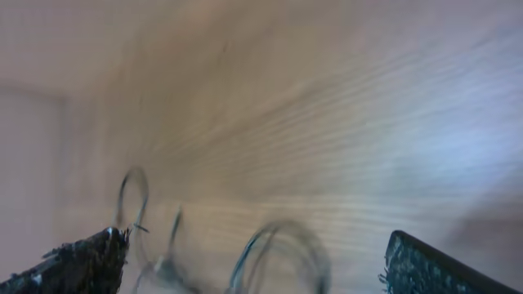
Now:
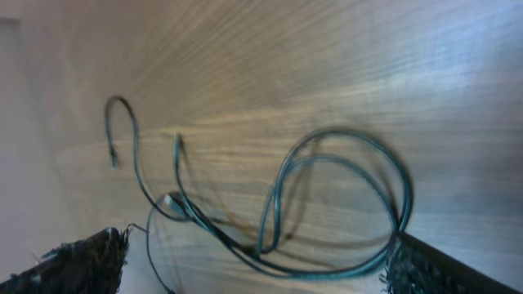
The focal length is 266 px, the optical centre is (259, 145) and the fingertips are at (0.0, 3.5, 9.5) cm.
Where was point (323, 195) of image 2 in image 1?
[273, 275]
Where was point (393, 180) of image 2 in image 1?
[313, 269]
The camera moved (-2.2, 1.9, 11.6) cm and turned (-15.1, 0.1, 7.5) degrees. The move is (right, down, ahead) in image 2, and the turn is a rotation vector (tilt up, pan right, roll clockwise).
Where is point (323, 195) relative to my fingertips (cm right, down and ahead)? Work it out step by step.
Match in image 1: (273, 275)
Lens distortion: small
Corrected for the turn = (273, 275) rotated by (15.1, -0.1, -7.5) degrees = (282, 194)
Parallax in x = 282 - 323 = -41 px
Pixels from centre = 282 - 259 = 23 px
Depth = (focal length × move right - pixels from centre × move ahead) / parallax = (266 × (-2.2) - 23 × 11.6) / (-41) = (-585.2 - 266.8) / (-41) = -852 / (-41) = 20.8 cm
Right of the camera = (x - centre x) × depth / focal length = (323 - 259) × 20.8 / 266 = 5.0 cm
Down from the camera = (y - centre y) × depth / focal length = (195 - 145) × 20.8 / 266 = 3.9 cm
From the fingertips = (right, down, depth) - fingertips = (5.0, 3.9, 20.8) - (0.0, 3.5, 9.5) = (5.0, 0.4, 11.3) cm
Between the fingers? no
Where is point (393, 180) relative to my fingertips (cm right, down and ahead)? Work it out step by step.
Match in image 1: (313, 269)
Lens distortion: small
Corrected for the turn = (313, 269) rotated by (15.1, -0.1, -7.5) degrees = (319, 184)
Parallax in x = 319 - 393 = -74 px
Pixels from centre = 319 - 259 = 60 px
Depth = (focal length × move right - pixels from centre × move ahead) / parallax = (266 × (-2.2) - 60 × 11.6) / (-74) = (-585.2 - 696) / (-74) = -1281.2 / (-74) = 17.3 cm
Right of the camera = (x - centre x) × depth / focal length = (393 - 259) × 17.3 / 266 = 8.7 cm
Down from the camera = (y - centre y) × depth / focal length = (180 - 145) × 17.3 / 266 = 2.3 cm
From the fingertips = (right, down, depth) - fingertips = (8.7, 2.3, 17.3) - (0.0, 3.5, 9.5) = (8.7, -1.2, 7.8) cm
Between the fingers? no
